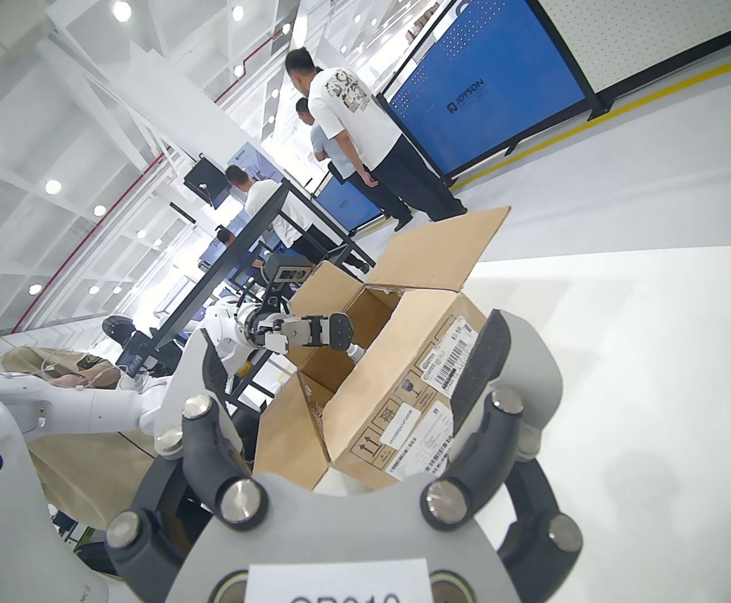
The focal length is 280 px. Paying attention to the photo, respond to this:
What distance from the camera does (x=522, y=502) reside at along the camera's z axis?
0.251 ft

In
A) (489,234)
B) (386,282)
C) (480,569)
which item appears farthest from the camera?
(386,282)

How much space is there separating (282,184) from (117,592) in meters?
1.069

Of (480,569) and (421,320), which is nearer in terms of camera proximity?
(480,569)

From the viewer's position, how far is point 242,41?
14.931 feet

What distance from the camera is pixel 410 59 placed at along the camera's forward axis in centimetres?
215.5

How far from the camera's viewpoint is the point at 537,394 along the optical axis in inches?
3.04

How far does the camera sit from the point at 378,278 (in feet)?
1.754

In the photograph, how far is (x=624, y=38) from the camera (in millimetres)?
1298

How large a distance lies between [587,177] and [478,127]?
1241 millimetres

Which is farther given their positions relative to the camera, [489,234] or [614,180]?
[614,180]

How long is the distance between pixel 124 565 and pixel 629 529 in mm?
328

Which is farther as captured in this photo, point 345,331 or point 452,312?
point 345,331

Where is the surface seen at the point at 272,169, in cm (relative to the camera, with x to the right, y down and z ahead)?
(-118.2, -188.9, 383.3)

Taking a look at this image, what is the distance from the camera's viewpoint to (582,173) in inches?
58.30

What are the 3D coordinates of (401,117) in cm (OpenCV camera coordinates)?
(45.6, -185.6, 266.5)

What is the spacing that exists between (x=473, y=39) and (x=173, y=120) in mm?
3654

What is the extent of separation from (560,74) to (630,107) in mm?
485

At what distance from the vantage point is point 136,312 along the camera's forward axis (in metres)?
5.281

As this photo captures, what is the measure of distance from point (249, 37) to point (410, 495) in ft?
22.460

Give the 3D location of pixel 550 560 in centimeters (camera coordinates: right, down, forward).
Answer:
(4.6, 6.0, 6.0)

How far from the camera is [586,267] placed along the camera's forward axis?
1.231ft

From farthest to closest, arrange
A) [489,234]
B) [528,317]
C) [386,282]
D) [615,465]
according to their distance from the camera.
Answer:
[386,282], [528,317], [489,234], [615,465]
